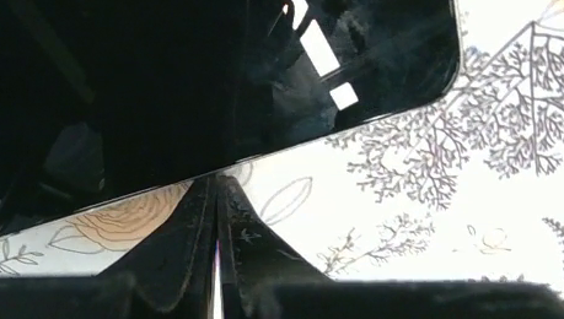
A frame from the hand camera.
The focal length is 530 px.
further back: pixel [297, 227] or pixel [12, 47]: pixel [297, 227]
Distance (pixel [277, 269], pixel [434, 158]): 8.7 cm
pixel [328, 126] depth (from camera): 14.6 cm
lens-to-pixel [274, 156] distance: 14.9 cm
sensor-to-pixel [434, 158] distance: 15.7 cm
